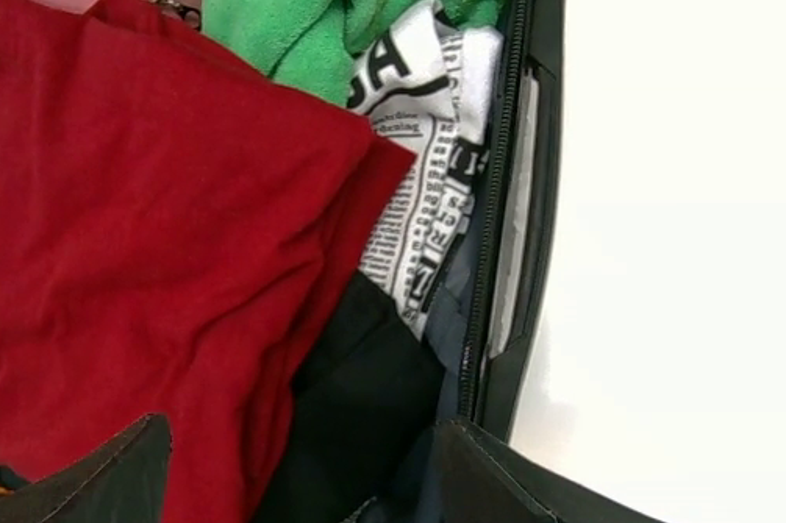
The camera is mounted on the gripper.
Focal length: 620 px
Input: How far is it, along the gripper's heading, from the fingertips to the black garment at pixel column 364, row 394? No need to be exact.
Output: ~8 cm
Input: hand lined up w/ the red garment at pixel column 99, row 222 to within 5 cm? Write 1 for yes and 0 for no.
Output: 0
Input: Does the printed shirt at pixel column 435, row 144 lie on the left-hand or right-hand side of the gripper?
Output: right
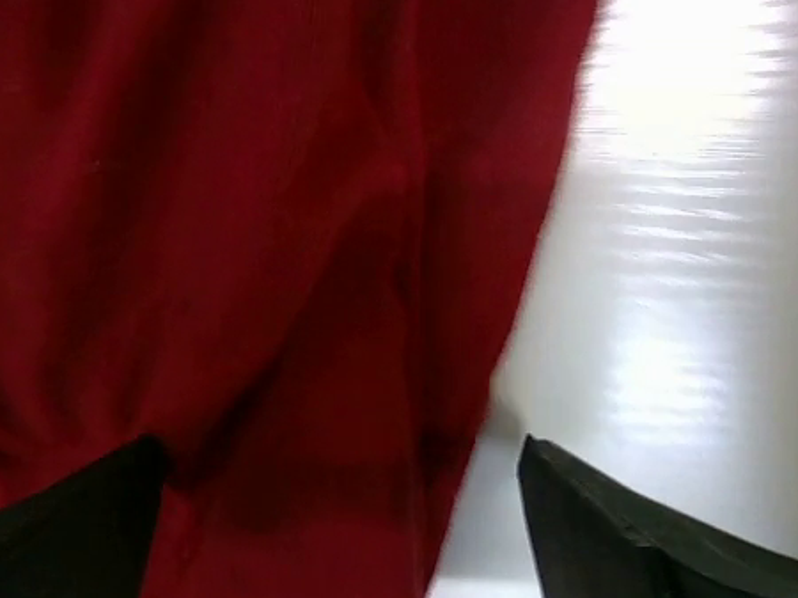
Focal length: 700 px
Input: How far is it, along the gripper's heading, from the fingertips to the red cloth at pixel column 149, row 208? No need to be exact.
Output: ~2 cm
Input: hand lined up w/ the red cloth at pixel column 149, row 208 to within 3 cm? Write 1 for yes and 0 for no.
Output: 0
